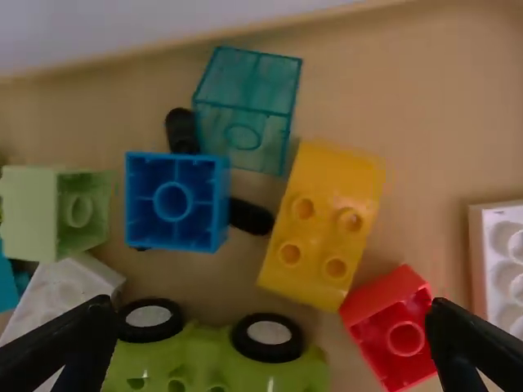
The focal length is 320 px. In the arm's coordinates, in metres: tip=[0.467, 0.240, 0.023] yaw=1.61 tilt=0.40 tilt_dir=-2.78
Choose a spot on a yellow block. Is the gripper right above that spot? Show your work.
Yellow block: at (324, 224)
Spot straight below the gripper: (278, 288)
Offset right in the image ≈ 0.016 m
Offset up in the image ≈ 0.024 m
Image right, in the arm's axes = (cos(yaw), sin(yaw)) = (cos(1.61), sin(1.61)) = (-0.039, 0.999)
Image up, in the arm's axes = (-sin(yaw), cos(yaw)) = (-0.999, -0.039)
Move = offset right × image right + offset up × image up = 0.016 × (-0.039, 0.999) + 0.024 × (-0.999, -0.039) = (-0.025, 0.015) m
Target = tip + move = (0.467, 0.240) + (-0.025, 0.015) = (0.442, 0.255) m
Distance to move = √((-0.025)² + 0.015²) = 0.029 m
Lined up (within 0.02 m)? 0.029 ≥ 0.02, so no
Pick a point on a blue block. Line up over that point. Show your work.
Blue block: at (177, 202)
Spot straight below the gripper: (278, 288)
Offset right in the image ≈ -0.035 m
Offset up in the image ≈ 0.032 m
Image right, in the arm's axes = (cos(yaw), sin(yaw)) = (cos(1.61), sin(1.61)) = (-0.039, 0.999)
Image up, in the arm's axes = (-sin(yaw), cos(yaw)) = (-0.999, -0.039)
Move = offset right × image right + offset up × image up = -0.035 × (-0.039, 0.999) + 0.032 × (-0.999, -0.039) = (-0.031, -0.036) m
Target = tip + move = (0.467, 0.240) + (-0.031, -0.036) = (0.436, 0.204) m
Distance to move = √((-0.031)² + (-0.036)²) = 0.048 m
Lined up before moving (within 0.02 m)? 0.048 ≥ 0.02, so no
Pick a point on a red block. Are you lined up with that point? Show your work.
Red block: at (391, 327)
Spot straight below the gripper: (278, 288)
Offset right in the image ≈ 0.040 m
Offset up in the image ≈ -0.012 m
Image right, in the arm's axes = (cos(yaw), sin(yaw)) = (cos(1.61), sin(1.61)) = (-0.039, 0.999)
Image up, in the arm's axes = (-sin(yaw), cos(yaw)) = (-0.999, -0.039)
Move = offset right × image right + offset up × image up = 0.040 × (-0.039, 0.999) + (-0.012) × (-0.999, -0.039) = (0.010, 0.040) m
Target = tip + move = (0.467, 0.240) + (0.010, 0.040) = (0.477, 0.280) m
Distance to move = √(0.010² + 0.040²) = 0.041 m
Lined up (within 0.02 m)? 0.041 ≥ 0.02, so no
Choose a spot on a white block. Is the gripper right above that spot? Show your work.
White block: at (500, 261)
Spot straight below the gripper: (278, 288)
Offset right in the image ≈ 0.080 m
Offset up in the image ≈ 0.009 m
Image right, in the arm's axes = (cos(yaw), sin(yaw)) = (cos(1.61), sin(1.61)) = (-0.039, 0.999)
Image up, in the arm's axes = (-sin(yaw), cos(yaw)) = (-0.999, -0.039)
Move = offset right × image right + offset up × image up = 0.080 × (-0.039, 0.999) + 0.009 × (-0.999, -0.039) = (-0.012, 0.080) m
Target = tip + move = (0.467, 0.240) + (-0.012, 0.080) = (0.455, 0.320) m
Distance to move = √((-0.012)² + 0.080²) = 0.081 m
Lined up (within 0.02 m)? 0.081 ≥ 0.02, so no
